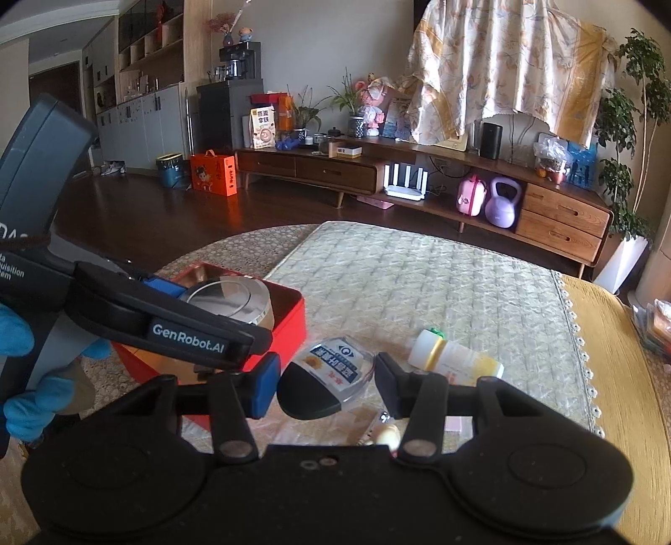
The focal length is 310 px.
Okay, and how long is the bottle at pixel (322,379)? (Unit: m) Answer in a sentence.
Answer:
Along its longest axis, the bottle at pixel (322,379) measures 0.048 meters.
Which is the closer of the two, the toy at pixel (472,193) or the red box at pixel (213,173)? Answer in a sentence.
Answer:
In the depth comparison of the toy at pixel (472,193) and the red box at pixel (213,173), the closer one is the toy.
